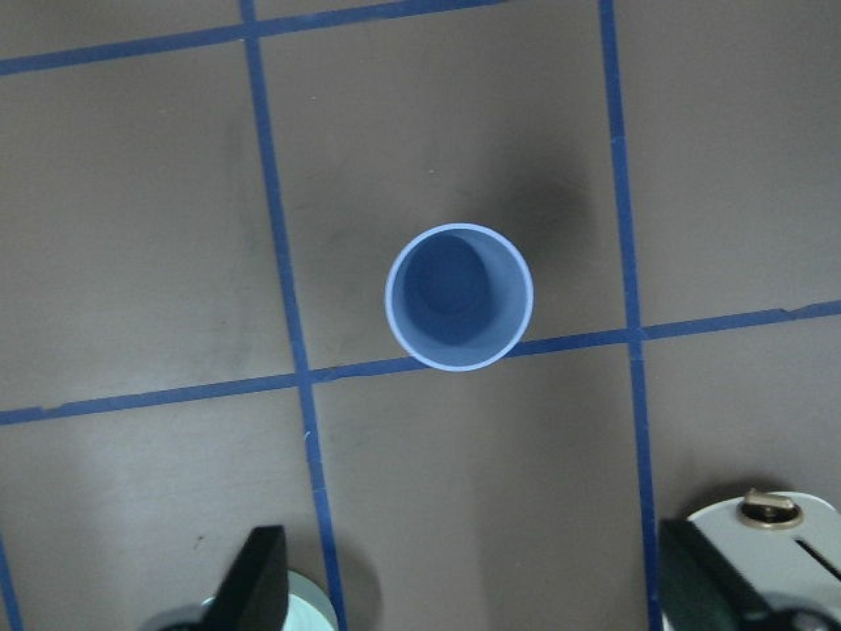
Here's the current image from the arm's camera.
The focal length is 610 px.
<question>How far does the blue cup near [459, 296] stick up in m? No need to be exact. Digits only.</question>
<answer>0.10</answer>
